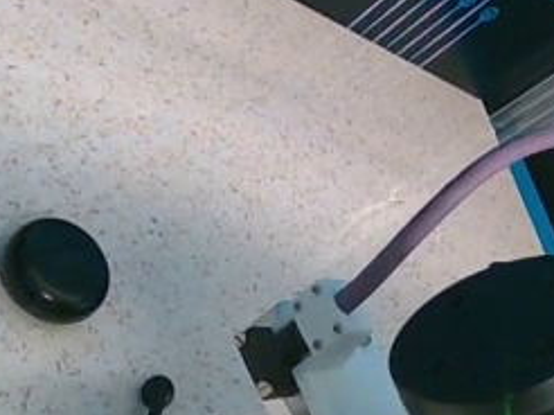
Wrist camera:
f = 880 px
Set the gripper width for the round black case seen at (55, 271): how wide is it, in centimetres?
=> 4.7 centimetres.
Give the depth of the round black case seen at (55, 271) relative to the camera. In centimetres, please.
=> 38.0 centimetres.
